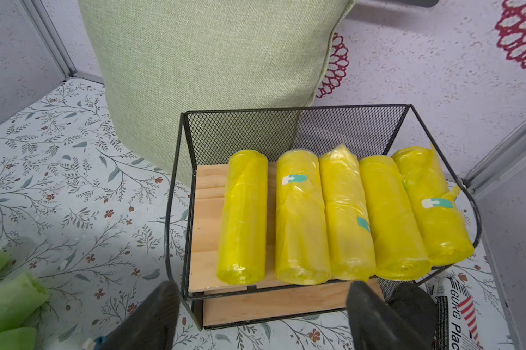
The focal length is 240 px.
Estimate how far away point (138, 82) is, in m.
0.35
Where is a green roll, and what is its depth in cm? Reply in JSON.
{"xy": [7, 349], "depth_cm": 29.0}
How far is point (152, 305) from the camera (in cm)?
7.9
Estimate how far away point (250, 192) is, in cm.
25.9
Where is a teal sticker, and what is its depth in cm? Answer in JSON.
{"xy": [430, 202], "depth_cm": 25.8}
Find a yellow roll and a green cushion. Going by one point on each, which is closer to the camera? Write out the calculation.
Yellow roll: pixel (303, 260), depth ≈ 21.4 cm
Green cushion: pixel (209, 31), depth ≈ 30.0 cm
Comparison: 21.4 < 30.0
Closer to the camera: yellow roll
